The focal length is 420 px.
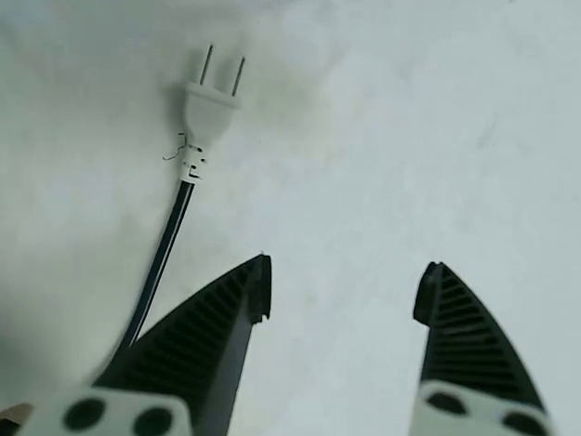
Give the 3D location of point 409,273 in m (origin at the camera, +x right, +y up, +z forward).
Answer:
(0.058, -0.027, 0.203)

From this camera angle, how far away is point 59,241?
17.2 centimetres

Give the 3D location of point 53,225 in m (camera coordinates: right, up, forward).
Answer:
(-0.095, -0.003, 0.171)

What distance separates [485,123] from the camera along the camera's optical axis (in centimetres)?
19.6

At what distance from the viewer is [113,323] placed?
183mm

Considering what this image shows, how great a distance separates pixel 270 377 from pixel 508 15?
0.20 m

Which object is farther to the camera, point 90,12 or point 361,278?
point 361,278

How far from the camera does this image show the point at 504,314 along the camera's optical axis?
21.8cm

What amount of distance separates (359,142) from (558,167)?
0.10 meters

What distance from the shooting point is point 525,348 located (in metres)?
0.22

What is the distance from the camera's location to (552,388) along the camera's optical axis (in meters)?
0.23

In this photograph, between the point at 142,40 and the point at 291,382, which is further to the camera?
the point at 291,382

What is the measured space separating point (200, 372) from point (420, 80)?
15.6 centimetres

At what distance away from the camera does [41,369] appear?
181 mm

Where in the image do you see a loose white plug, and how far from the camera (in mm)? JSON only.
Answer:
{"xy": [210, 101], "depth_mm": 171}

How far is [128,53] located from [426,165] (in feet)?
0.44

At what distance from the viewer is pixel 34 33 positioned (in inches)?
6.18
